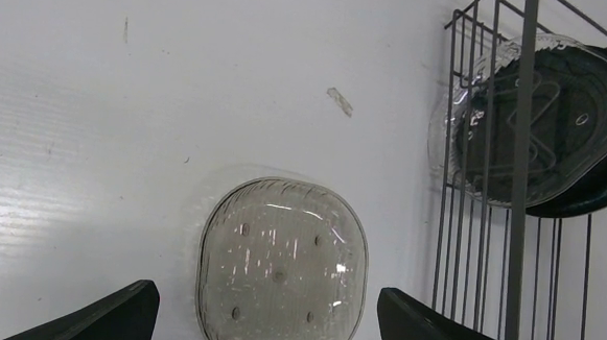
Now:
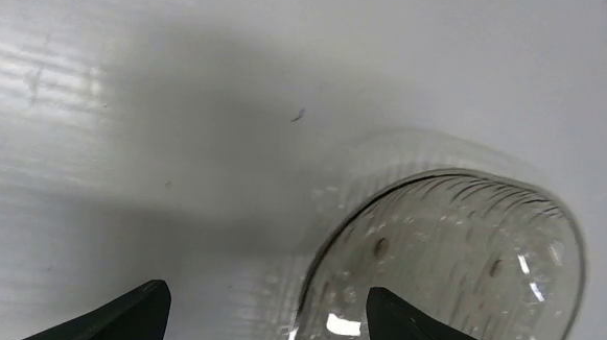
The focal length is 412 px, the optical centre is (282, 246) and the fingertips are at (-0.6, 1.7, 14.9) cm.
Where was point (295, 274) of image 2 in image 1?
[195, 246]
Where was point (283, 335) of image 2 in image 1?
[193, 286]
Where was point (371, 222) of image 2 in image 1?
[231, 210]
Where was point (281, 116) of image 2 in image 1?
[178, 161]
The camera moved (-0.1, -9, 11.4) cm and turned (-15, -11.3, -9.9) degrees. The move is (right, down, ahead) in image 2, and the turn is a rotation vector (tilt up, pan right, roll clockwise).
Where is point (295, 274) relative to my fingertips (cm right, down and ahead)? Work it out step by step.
Same point in image 1: (195, 246)
Lens distortion: small
With the camera's turn undone = (195, 246) rotated by (15, 11.3, 9.9) degrees = (287, 129)
Shift in y = 129 - 274 = -145 px
Pixels from centre = 129 - 246 = -117 px
Depth = (focal length * move down - pixels from centre * move ahead) / shift = (412 * (-9) - (-117) * 11.4) / (-145) = (-3708 - (-1333.8)) / (-145) = -2374.2 / (-145) = 16.4 cm
Right of the camera = (x - centre x) * depth / focal length = (295 - 282) * 16.4 / 412 = 0.5 cm
Down from the camera = (y - centre y) * depth / focal length = (274 - 246) * 16.4 / 412 = 1.1 cm
Offset = (right, down, depth) - fingertips = (0.5, 1.1, 16.4) - (-0.6, 1.7, 14.9) = (1.1, -0.6, 1.5) cm
Would the fingertips close on that exact spot? maybe
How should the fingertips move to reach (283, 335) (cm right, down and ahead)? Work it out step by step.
Same point in image 1: (193, 286)
Lens distortion: small
With the camera's turn undone = (193, 286) rotated by (15, 11.3, 9.9) degrees = (279, 169)
Shift in y = 169 - 335 = -166 px
Pixels from centre = 169 - 246 = -77 px
Depth = (focal length * move down - pixels from centre * move ahead) / shift = (412 * (-9) - (-77) * 11.4) / (-166) = (-3708 - (-877.8)) / (-166) = -2830.2 / (-166) = 17.0 cm
Right of the camera = (x - centre x) * depth / focal length = (283 - 282) * 17.0 / 412 = 0.0 cm
Down from the camera = (y - centre y) * depth / focal length = (335 - 246) * 17.0 / 412 = 3.7 cm
Offset = (right, down, depth) - fingertips = (0.0, 3.7, 17.0) - (-0.6, 1.7, 14.9) = (0.6, 2.0, 2.1) cm
Would the fingertips close on that exact spot? no
